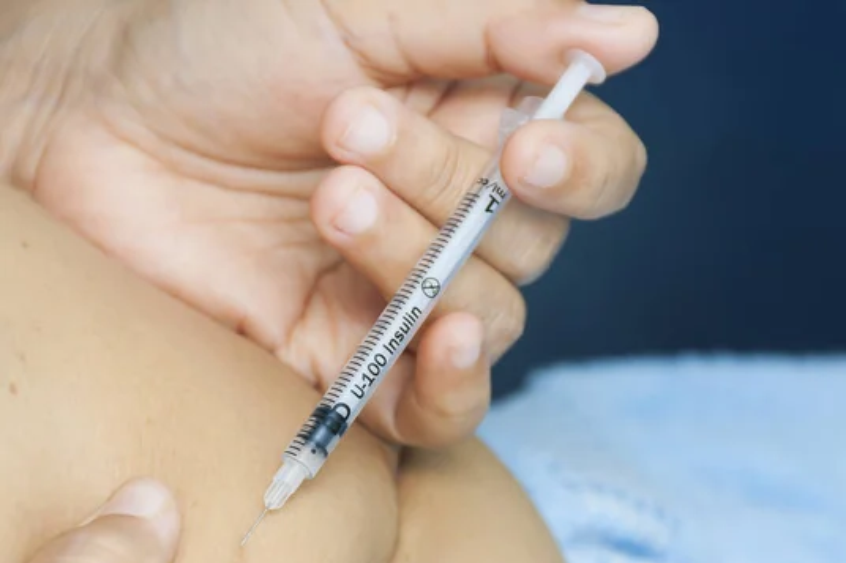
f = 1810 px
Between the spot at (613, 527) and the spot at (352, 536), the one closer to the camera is the spot at (352, 536).
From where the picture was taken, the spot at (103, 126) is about 33.9 centimetres away.
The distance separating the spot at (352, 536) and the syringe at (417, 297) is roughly 4.3 centimetres.
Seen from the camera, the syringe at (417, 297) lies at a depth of 31.4 centimetres.
